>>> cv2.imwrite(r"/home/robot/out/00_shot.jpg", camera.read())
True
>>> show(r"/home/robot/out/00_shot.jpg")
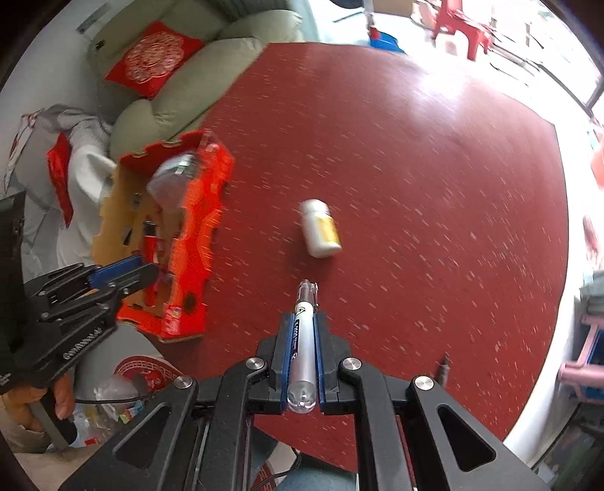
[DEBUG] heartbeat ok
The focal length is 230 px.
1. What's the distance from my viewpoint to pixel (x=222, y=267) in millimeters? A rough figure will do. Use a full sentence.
The distance between the lens and pixel (x=222, y=267) is 321 mm.
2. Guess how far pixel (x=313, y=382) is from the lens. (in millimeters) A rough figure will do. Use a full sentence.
In this image, the depth of pixel (x=313, y=382) is roughly 74 mm.
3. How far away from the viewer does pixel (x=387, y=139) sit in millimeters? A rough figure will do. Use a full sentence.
The camera sees pixel (x=387, y=139) at a depth of 301 mm.
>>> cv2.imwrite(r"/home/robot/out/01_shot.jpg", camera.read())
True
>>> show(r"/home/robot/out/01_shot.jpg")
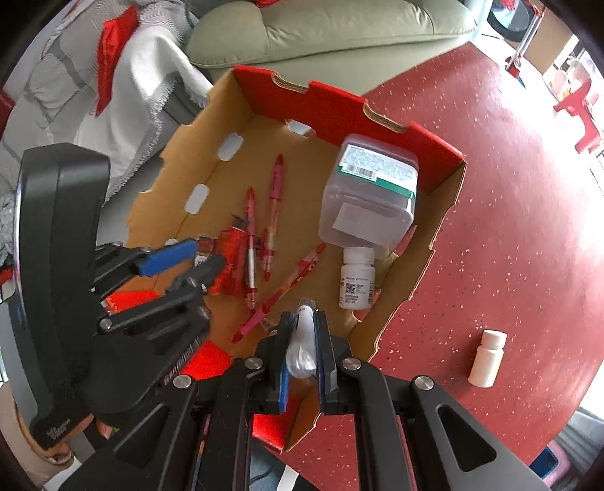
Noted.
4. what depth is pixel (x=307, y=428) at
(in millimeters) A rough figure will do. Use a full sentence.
The estimated depth of pixel (x=307, y=428) from the camera is 144 mm.
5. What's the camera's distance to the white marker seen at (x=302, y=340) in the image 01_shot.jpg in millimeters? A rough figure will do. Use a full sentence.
Measured from the camera, the white marker seen at (x=302, y=340) in the image 01_shot.jpg is 98 mm away.
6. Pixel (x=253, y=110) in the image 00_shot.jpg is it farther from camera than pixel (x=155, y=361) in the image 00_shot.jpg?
no
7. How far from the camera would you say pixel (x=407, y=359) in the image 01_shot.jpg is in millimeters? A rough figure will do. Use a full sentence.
Seen from the camera, pixel (x=407, y=359) in the image 01_shot.jpg lies at a depth of 213 mm.
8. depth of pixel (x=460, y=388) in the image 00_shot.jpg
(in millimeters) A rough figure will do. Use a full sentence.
The distance from the camera to pixel (x=460, y=388) in the image 00_shot.jpg is 215 mm.
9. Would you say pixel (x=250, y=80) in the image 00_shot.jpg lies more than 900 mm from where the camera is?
no
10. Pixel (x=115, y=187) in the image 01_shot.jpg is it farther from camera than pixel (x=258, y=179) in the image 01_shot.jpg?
yes
